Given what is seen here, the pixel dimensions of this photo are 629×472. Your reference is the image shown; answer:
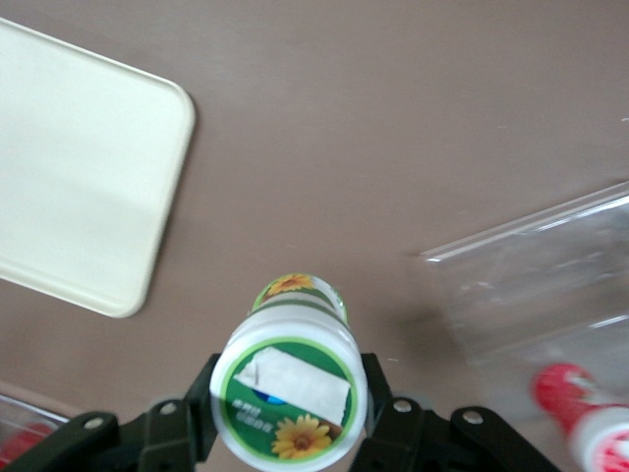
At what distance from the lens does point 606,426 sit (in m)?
0.256

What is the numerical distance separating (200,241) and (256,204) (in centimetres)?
7.5

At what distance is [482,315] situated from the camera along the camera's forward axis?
0.421m

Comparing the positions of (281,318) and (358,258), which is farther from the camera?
(358,258)

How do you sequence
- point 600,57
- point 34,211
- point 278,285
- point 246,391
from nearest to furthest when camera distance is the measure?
point 246,391 → point 278,285 → point 600,57 → point 34,211

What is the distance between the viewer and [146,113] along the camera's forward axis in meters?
0.394

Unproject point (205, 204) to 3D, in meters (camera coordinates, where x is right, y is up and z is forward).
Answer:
(-0.123, 0.035, 0.411)

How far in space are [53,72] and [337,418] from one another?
451 millimetres

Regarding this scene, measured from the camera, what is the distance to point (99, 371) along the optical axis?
1.483ft

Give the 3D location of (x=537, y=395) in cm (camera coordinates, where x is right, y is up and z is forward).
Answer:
(20.0, -14.6, 34.4)

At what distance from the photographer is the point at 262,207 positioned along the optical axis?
0.409 meters

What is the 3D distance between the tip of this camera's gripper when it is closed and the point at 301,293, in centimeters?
3.0

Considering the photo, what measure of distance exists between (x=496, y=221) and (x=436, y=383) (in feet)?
0.649

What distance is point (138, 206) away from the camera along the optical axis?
0.412 meters

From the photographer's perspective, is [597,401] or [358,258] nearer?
[597,401]

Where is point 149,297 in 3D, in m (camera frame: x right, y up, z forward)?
(-0.194, -0.070, 0.432)

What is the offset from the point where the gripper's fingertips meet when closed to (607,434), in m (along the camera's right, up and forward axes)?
(0.204, -0.080, 0.098)

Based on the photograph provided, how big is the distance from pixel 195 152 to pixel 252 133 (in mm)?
65

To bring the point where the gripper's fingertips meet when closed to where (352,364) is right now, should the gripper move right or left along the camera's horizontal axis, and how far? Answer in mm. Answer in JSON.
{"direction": "right", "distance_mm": 21}

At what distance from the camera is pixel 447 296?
1.374 ft

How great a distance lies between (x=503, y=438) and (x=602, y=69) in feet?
1.397

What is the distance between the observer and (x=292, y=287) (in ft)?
0.580

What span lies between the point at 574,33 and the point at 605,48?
0.113 ft

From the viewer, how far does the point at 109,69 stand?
38.7 cm

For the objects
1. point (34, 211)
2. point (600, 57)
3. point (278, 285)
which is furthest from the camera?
point (34, 211)

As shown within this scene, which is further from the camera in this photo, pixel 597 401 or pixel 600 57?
pixel 600 57

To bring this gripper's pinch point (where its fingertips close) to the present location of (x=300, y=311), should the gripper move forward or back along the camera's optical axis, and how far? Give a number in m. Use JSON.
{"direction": "back", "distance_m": 0.021}
